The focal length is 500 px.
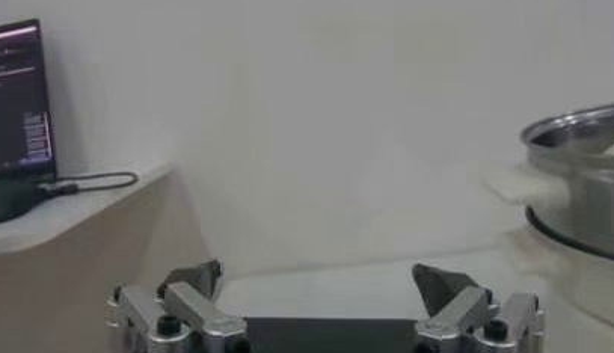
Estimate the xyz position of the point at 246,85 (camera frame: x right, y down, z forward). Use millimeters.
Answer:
(-94, -142, 765)

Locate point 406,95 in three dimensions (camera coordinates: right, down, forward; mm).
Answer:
(146, -119, 730)

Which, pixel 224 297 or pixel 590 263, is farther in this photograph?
pixel 224 297

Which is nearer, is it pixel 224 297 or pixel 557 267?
pixel 557 267

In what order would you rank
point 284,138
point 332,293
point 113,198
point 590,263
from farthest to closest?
point 284,138, point 332,293, point 113,198, point 590,263

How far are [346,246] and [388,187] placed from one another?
11.5cm

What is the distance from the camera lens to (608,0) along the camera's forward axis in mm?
662

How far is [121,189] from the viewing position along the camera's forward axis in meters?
0.636

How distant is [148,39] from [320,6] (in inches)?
11.02

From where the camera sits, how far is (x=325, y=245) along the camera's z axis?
31.19 inches

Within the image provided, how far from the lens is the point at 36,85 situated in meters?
0.784

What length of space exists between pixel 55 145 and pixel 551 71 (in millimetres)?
764

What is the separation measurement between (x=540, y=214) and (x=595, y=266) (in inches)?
2.89

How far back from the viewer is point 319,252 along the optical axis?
795 mm

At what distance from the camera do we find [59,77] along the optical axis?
2.671 feet

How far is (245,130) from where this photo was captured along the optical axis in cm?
77.9

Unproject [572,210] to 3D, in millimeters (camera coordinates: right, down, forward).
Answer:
(196, 25, 370)

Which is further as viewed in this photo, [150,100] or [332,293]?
[150,100]

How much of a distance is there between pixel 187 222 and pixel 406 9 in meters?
0.479

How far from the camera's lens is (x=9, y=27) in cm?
78.3

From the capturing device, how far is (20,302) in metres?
0.896

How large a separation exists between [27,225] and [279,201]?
1.216 ft

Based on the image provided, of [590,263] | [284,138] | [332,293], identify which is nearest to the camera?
[590,263]
